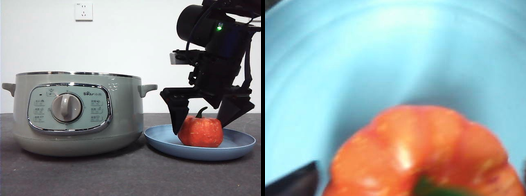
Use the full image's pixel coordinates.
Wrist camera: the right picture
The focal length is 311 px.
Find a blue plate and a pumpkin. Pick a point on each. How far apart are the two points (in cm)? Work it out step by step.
Blue plate: pixel (404, 26), depth: about 16.6 cm
Pumpkin: pixel (424, 188), depth: about 10.2 cm
Offset across the image: about 7.1 cm
Depth offset = 16.6 - 10.2 = 6.4 cm
Straight-line distance = sqrt(offset across the image^2 + depth offset^2) = sqrt(7.1^2 + 6.4^2) = 9.6 cm
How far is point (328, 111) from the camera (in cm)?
16.2
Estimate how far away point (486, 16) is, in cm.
16.1
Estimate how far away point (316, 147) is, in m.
0.159
